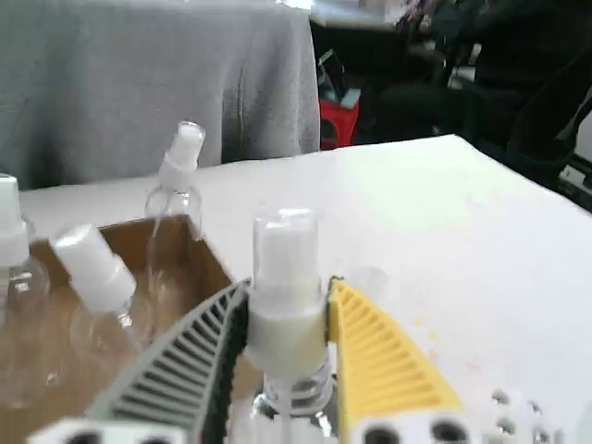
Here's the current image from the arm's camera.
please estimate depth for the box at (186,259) 16.2 in.
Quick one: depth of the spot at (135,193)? 21.2 in.
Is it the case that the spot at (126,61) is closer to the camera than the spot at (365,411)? Nope.
